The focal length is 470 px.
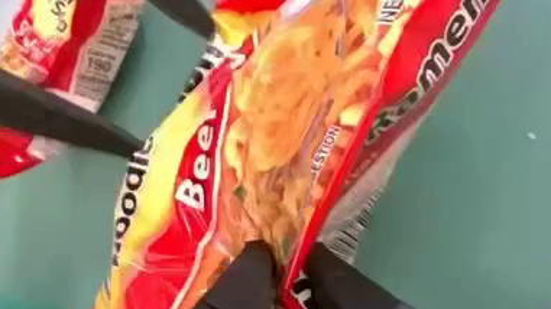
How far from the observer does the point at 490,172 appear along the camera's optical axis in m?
0.12

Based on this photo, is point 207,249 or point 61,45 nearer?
point 207,249

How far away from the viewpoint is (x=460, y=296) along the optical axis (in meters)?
0.11

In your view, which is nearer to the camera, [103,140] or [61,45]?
[103,140]

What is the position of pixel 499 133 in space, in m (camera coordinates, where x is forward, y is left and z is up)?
(0.119, -0.055, 0.005)

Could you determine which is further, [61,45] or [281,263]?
[61,45]

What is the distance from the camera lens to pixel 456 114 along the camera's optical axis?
128 mm

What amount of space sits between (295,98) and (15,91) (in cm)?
7.7

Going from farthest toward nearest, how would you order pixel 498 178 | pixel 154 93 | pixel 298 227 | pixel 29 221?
pixel 29 221 > pixel 154 93 > pixel 498 178 > pixel 298 227

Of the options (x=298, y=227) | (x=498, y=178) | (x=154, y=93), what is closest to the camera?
(x=298, y=227)

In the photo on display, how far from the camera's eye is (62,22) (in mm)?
224

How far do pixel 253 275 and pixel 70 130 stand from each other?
73 millimetres

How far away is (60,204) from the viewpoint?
24.9cm

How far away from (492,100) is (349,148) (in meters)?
0.06

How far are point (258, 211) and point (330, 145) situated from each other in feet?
0.07

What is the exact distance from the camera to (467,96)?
12.7cm

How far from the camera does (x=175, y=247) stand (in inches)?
4.37

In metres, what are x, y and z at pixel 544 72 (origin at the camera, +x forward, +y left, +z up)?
(0.118, -0.064, 0.019)

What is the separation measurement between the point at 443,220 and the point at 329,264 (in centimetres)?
4.2

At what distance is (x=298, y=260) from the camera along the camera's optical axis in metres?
0.09

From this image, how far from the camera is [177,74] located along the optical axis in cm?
21.7

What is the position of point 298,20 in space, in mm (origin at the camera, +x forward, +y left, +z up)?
(104, -5, 28)
